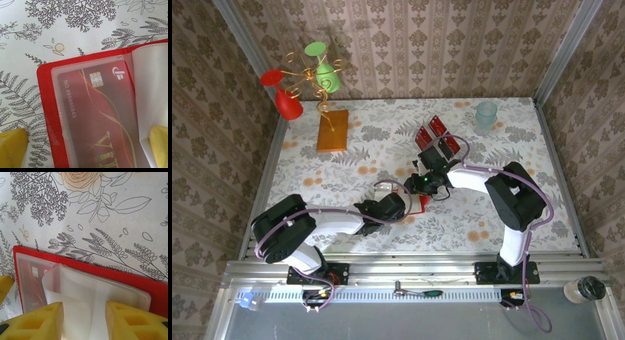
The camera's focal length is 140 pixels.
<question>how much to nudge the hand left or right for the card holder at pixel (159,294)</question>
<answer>Right by 1.7 in</answer>
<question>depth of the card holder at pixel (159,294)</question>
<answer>Approximately 3.1 in</answer>
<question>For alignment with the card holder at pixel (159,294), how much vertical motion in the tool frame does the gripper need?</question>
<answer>Up by 0.7 in</answer>
